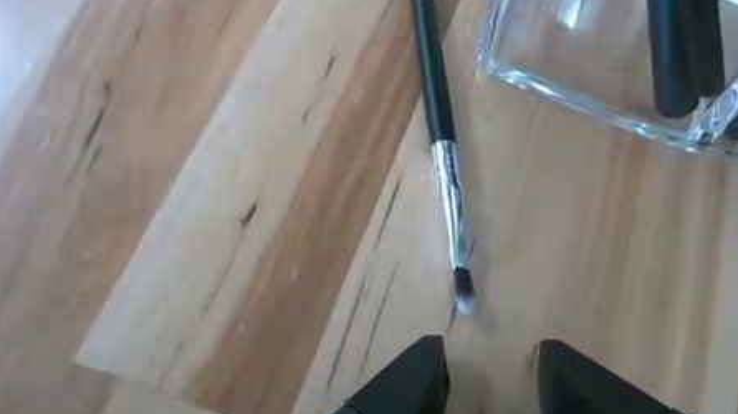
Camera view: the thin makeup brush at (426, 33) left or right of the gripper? Left, judging by the image.
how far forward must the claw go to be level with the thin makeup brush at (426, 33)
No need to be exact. About 0.05 m, forward only.
